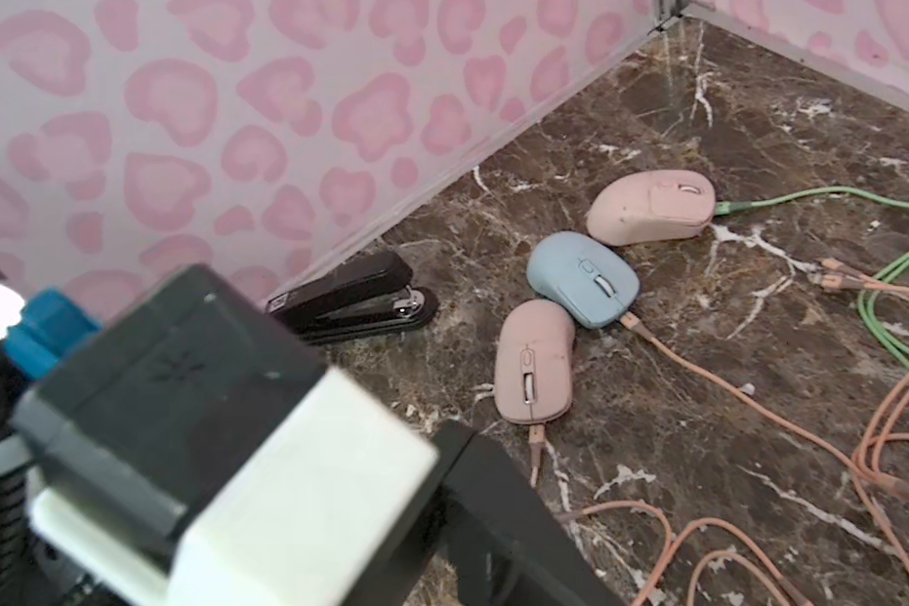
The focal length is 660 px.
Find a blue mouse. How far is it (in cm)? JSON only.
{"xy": [579, 272], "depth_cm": 52.5}
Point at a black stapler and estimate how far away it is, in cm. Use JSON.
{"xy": [364, 302], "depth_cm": 56.4}
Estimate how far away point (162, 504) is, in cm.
7.9
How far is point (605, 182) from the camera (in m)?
0.620
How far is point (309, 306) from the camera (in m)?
0.572
